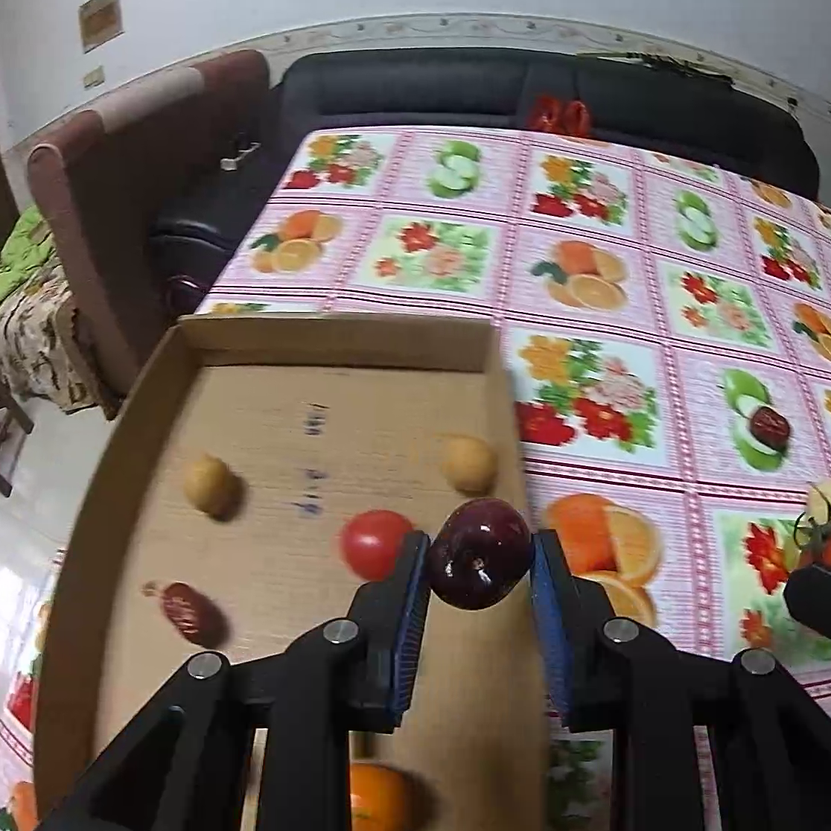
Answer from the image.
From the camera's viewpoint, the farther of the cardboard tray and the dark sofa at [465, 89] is the dark sofa.
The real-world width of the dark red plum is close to three centimetres.
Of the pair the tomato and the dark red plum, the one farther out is the tomato.
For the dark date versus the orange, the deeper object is the dark date.
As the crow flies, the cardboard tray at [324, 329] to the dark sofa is one hundred twenty-eight centimetres.
